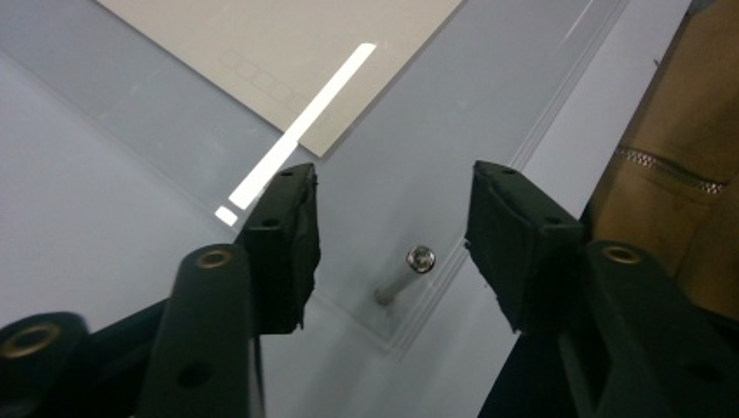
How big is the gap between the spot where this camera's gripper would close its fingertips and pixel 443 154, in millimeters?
66

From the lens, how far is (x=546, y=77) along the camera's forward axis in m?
0.183

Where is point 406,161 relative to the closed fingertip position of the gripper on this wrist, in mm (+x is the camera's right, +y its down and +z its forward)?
(11, -16, 55)

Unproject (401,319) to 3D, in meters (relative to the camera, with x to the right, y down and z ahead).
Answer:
(0.012, 0.041, 0.139)

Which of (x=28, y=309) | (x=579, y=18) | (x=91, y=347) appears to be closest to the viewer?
(x=91, y=347)

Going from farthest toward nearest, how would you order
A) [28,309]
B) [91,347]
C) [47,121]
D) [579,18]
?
1. [579,18]
2. [47,121]
3. [28,309]
4. [91,347]

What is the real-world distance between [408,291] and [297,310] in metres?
0.067

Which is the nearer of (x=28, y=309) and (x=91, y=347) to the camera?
(x=91, y=347)

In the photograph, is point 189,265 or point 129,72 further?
point 129,72

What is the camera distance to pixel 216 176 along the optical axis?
0.511ft

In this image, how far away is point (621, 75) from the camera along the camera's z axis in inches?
7.30

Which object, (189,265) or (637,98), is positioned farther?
(637,98)

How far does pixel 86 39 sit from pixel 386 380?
0.204m

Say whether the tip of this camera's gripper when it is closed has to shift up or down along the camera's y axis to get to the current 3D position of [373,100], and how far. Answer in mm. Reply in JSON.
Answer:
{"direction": "up", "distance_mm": 45}

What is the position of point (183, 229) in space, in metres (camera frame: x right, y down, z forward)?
(-0.073, 0.008, 0.147)

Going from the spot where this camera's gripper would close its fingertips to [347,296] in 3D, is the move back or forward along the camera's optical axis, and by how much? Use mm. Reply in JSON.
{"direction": "forward", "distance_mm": 34}

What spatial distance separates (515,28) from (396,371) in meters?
0.174

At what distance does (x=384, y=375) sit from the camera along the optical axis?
0.132m

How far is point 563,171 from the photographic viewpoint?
0.539ft

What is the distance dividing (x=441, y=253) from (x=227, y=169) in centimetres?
9.4

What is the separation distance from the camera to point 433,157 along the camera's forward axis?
0.537 ft

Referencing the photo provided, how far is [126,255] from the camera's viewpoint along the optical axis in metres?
0.143

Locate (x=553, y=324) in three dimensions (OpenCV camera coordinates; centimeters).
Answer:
(3.9, 2.5, 8.1)

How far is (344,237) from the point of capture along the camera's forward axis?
14.9 centimetres

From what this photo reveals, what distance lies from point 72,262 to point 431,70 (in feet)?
0.557

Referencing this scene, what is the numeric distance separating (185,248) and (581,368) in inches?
5.27

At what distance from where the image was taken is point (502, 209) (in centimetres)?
8.8
